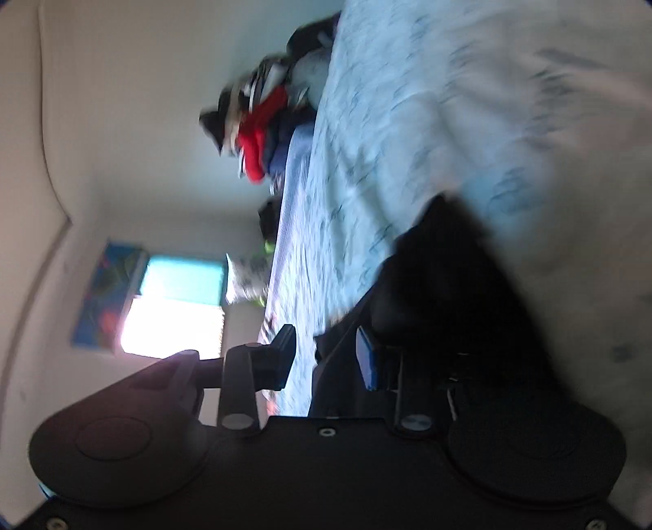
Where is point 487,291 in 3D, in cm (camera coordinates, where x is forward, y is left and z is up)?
(8.8, -5.0, -0.8)

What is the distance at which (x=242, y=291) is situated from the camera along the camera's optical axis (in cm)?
255.5

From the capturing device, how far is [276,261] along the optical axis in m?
1.54

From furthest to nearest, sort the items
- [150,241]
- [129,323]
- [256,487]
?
[150,241] → [129,323] → [256,487]

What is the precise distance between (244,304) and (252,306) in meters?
0.08

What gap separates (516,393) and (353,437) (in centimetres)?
4.0

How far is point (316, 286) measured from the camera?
41.1 cm

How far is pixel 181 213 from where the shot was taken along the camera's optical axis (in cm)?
300.3

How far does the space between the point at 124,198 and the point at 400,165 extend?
3.46m

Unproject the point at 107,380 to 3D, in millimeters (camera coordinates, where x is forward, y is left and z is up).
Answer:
(1914, 1888, -974)

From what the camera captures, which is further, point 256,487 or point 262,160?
point 262,160

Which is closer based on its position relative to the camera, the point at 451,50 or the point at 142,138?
the point at 451,50

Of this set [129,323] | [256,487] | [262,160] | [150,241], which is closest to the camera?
[256,487]

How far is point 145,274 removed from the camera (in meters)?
2.67

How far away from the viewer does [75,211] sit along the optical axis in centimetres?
231.5

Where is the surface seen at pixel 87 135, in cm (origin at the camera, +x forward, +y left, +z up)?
(201.6, 234.6, 124.9)

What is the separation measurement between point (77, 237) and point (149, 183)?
1049 mm

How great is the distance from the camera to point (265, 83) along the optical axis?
1739mm

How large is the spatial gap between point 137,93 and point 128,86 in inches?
4.16

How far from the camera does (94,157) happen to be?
221.5 cm

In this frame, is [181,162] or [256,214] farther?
[256,214]

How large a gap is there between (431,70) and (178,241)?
327.7 cm

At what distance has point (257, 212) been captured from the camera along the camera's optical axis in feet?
10.28
